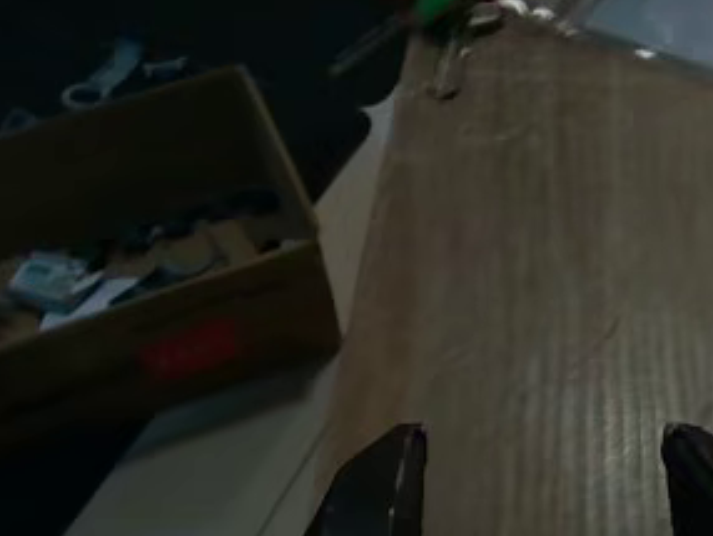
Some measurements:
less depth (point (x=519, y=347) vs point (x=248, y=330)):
Point (x=519, y=347).
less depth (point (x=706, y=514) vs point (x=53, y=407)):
Point (x=706, y=514).
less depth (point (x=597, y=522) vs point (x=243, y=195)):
Point (x=597, y=522).
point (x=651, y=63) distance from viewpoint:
25.0 cm.
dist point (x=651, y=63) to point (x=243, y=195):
93.5 cm.
